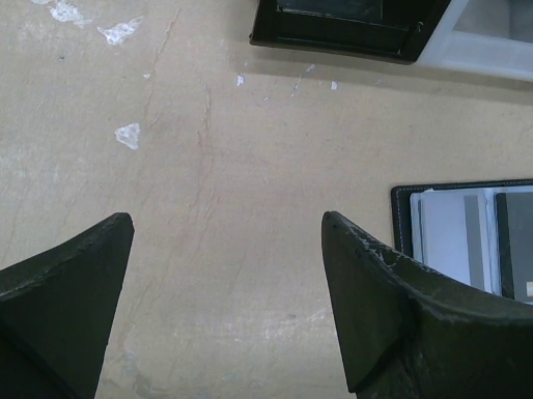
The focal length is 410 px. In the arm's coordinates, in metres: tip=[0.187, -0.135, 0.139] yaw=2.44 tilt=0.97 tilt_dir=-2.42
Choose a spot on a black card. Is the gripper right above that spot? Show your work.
Black card: pixel (525, 215)
Spot straight below the gripper: (193, 213)
Gap right in the picture ≈ 0.259 m
Gap up in the picture ≈ -0.003 m
Picture right, in the arm's axes = (cos(yaw), sin(yaw)) = (cos(2.44), sin(2.44)) = (-0.764, 0.645)
Picture up, in the arm's axes = (-sin(yaw), cos(yaw)) = (-0.645, -0.764)
Move = gap right × picture right + gap up × picture up = 0.259 × (-0.764, 0.645) + (-0.003) × (-0.645, -0.764) = (-0.196, 0.169) m
Target = tip + move = (0.187, -0.135) + (-0.196, 0.169) = (-0.009, 0.034) m
Length of the move = √((-0.196)² + 0.169²) = 0.259 m
Lined up (within 0.02 m)? 0.259 ≥ 0.02, so no
